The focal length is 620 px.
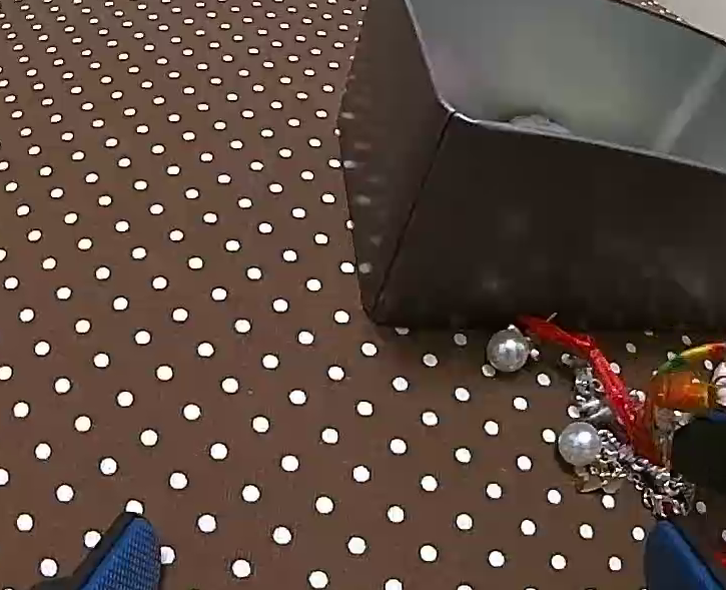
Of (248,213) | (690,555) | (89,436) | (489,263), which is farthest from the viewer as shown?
(248,213)

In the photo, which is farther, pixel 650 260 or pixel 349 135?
pixel 349 135

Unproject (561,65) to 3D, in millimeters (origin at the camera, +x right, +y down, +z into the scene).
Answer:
(70, -85, 206)

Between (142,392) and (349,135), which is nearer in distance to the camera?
(142,392)

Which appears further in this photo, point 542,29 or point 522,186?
point 542,29

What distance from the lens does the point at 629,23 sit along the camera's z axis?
0.191m

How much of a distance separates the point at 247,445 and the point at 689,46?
20.7 cm

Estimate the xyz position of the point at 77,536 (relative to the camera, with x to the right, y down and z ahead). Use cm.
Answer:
(-6.1, 4.9, 11.2)

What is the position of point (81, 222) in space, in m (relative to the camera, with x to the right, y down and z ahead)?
(-0.080, -0.022, 0.162)

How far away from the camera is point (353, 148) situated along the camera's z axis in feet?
0.602

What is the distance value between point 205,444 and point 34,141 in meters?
0.121

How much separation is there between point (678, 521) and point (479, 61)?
0.161 meters

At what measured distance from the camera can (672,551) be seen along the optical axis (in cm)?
9.0

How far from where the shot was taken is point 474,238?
0.457 ft

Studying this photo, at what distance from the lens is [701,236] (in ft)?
0.486

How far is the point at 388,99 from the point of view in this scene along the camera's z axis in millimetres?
150

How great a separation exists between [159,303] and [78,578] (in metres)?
0.083

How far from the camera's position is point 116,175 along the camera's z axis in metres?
0.176

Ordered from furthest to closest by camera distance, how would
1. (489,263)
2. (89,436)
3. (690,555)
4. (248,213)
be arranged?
(248,213)
(489,263)
(89,436)
(690,555)

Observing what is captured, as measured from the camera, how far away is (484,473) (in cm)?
14.1

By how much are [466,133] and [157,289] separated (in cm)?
8.8

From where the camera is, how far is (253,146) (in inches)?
7.67

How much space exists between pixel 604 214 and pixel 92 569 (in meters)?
0.129
